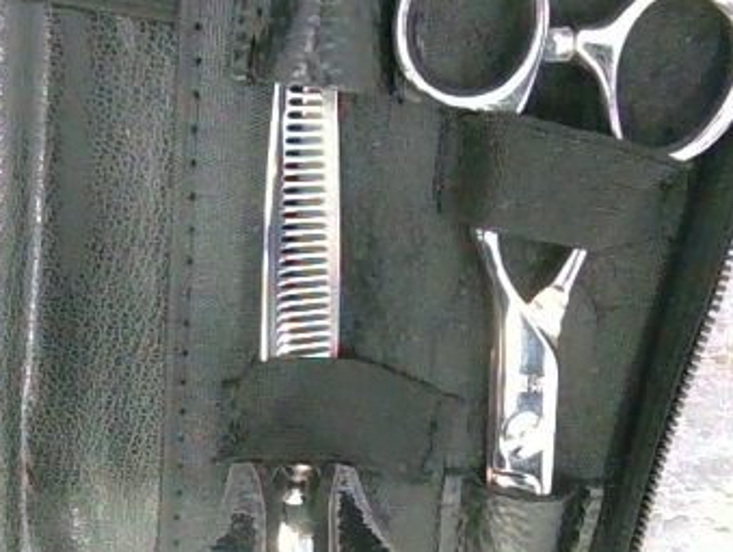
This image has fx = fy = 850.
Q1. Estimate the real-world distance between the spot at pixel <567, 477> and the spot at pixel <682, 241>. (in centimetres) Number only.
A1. 4.8

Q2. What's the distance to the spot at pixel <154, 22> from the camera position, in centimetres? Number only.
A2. 13.4

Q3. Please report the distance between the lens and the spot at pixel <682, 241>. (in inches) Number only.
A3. 6.1

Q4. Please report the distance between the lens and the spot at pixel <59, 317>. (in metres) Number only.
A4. 0.143

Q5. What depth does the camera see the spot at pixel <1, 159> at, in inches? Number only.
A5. 5.3

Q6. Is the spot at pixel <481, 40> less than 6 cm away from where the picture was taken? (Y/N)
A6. N.

